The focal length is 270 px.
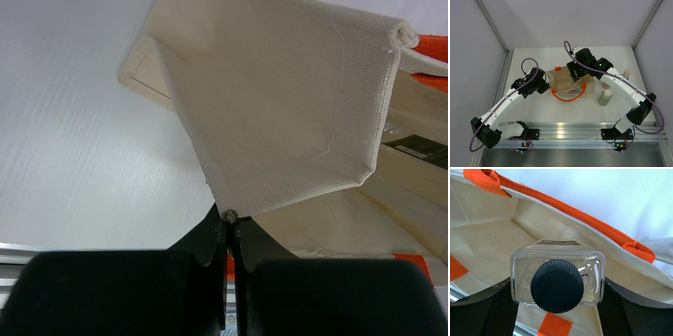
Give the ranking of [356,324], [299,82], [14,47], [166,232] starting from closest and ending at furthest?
[356,324] → [299,82] → [14,47] → [166,232]

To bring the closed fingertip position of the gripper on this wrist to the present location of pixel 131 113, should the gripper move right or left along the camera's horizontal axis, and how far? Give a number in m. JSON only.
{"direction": "left", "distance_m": 0.101}

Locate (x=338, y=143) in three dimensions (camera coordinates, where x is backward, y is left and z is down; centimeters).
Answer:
(-13.5, -5.5, -1.3)

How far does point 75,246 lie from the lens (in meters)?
0.31

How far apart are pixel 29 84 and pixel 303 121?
0.23 meters

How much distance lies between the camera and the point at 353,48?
110mm

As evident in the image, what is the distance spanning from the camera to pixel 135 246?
348mm

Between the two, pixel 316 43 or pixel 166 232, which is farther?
pixel 166 232

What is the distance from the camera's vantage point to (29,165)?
253mm

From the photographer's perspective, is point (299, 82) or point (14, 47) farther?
point (14, 47)

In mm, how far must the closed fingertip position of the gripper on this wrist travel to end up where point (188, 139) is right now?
191

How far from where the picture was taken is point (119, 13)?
242mm

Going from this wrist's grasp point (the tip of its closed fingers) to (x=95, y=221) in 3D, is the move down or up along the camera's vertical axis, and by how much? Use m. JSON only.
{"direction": "down", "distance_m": 0.041}

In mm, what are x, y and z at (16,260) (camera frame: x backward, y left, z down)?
(-281, 220, 96)

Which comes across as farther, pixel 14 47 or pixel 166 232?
pixel 166 232

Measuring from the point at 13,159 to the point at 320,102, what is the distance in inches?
10.46

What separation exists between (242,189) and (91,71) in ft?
0.68

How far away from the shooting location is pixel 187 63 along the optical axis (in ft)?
0.80

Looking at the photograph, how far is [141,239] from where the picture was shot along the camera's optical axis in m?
0.35

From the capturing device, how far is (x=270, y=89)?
0.573 feet

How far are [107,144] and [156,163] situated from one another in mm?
58

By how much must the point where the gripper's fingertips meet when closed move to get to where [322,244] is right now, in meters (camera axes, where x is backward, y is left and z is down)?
(-0.078, -0.079, 0.044)

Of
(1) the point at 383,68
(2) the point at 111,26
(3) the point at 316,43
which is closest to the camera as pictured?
(1) the point at 383,68

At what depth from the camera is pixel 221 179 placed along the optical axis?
0.12 meters

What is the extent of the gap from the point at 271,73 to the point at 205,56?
3.74 inches

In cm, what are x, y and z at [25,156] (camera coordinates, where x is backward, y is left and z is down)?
(-24.9, 18.6, -1.1)

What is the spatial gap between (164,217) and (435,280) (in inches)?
11.70
